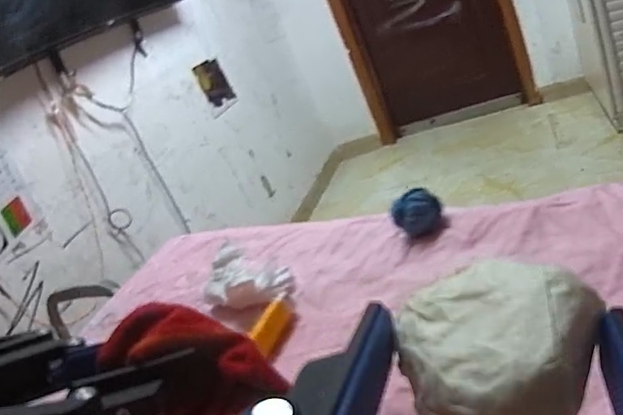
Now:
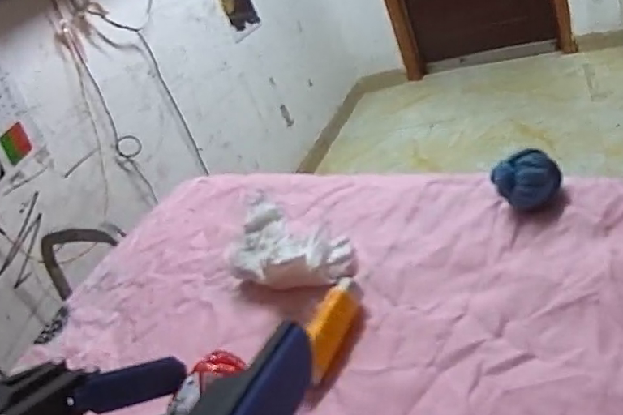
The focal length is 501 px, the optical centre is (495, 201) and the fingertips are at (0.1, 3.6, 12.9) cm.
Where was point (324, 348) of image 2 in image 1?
[263, 343]
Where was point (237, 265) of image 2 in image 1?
[208, 293]
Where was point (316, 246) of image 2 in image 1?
[265, 274]
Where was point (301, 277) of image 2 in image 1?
[253, 297]
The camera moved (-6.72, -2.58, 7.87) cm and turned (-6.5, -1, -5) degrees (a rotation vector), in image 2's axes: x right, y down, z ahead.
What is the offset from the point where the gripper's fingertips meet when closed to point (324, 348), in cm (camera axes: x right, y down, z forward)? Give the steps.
Match in image 1: (263, 343)
Lens distortion: large, but it mostly cancels out here
Corrected for the turn = (263, 343) rotated by (6.5, 1, 5) degrees = (270, 263)
Disparity in y = 263 - 348 = -85 px
Pixels from centre = 263 - 201 = 62 px
Depth = (focal length * move down - pixels from centre * move ahead) / disparity = (501 * (-2.58) - 62 * 7.87) / (-85) = (-1292.58 - 487.94) / (-85) = -1780.52 / (-85) = 20.9 cm
Right of the camera: about -7.7 cm
Down from the camera: about 6.6 cm
Offset = (right, down, depth) - fingertips = (-7.7, 6.6, 20.9) - (0.1, 3.6, 12.9) = (-7.8, 3.0, 8.0) cm
Is that point where the fingertips would close? no
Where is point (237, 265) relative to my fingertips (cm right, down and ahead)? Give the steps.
Match in image 1: (208, 293)
Lens distortion: too large to triangulate
Depth by eye: about 27.0 cm
Right of the camera: about -15.5 cm
Down from the camera: about 3.9 cm
Offset = (right, down, depth) - fingertips = (-15.5, 3.9, 27.0) - (0.1, 3.6, 12.9) = (-15.6, 0.3, 14.1) cm
Is that point where the fingertips would close? no
